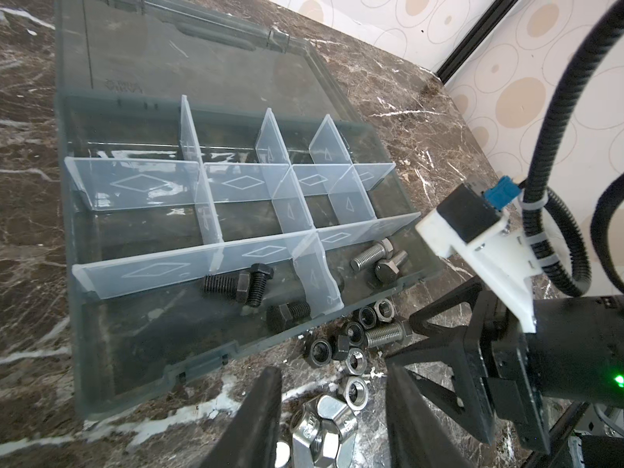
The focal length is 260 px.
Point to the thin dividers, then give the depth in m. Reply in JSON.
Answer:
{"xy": [140, 184], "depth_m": 0.200}

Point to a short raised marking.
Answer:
[123, 86]

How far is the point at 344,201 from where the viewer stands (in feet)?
0.953

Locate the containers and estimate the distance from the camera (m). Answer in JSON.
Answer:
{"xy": [245, 215], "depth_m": 0.260}

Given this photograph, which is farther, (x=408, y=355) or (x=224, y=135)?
(x=224, y=135)

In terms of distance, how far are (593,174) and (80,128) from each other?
0.791 m

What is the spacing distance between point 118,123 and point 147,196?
6.4cm

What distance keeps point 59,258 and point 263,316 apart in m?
0.142

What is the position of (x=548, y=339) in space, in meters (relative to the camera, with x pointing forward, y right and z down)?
(0.144, 0.140, 0.058)

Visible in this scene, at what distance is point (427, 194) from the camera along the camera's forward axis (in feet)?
1.363

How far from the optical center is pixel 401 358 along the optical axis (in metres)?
0.199

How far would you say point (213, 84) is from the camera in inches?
12.54

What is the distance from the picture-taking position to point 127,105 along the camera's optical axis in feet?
0.708

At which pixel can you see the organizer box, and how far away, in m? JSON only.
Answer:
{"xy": [82, 324], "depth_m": 0.147}

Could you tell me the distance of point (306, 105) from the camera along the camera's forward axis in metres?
0.377

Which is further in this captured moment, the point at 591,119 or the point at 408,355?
the point at 591,119

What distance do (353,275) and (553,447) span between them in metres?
0.317

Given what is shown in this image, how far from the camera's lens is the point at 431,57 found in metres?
0.688

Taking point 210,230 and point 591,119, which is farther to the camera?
point 591,119

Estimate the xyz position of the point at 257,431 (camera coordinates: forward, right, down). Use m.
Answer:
(0.068, -0.013, 0.047)

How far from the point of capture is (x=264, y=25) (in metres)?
0.423
